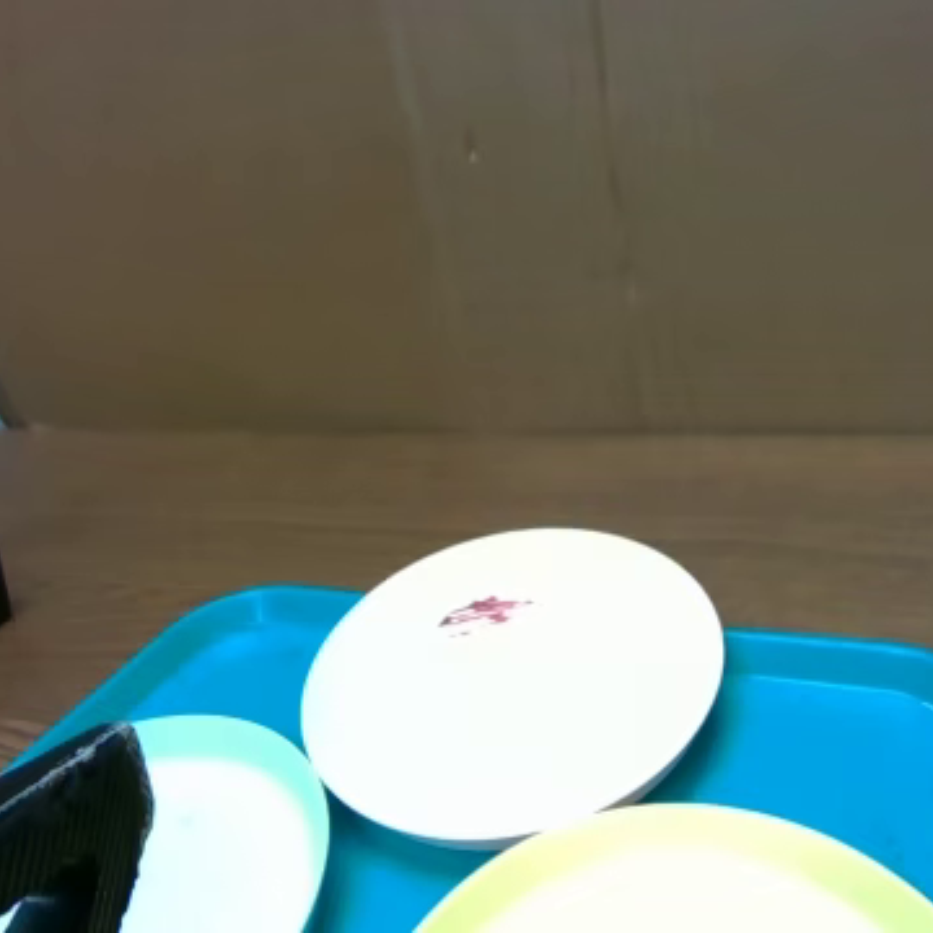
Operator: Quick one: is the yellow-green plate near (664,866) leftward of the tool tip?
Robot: Nope.
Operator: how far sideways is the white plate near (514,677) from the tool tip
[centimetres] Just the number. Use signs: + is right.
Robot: -1.6
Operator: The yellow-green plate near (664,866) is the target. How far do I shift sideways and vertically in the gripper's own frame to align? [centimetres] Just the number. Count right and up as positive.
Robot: [4.0, -17.2]
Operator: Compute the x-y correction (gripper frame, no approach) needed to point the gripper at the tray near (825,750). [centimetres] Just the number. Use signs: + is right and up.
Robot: [11.2, -17.4]
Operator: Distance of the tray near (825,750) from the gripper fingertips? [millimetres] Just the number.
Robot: 279
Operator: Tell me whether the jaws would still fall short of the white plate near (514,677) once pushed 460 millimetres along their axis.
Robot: Nope.
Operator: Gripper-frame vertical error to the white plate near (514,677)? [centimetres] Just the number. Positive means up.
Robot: -18.6
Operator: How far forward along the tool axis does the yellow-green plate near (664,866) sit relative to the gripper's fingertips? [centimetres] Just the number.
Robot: 13.1
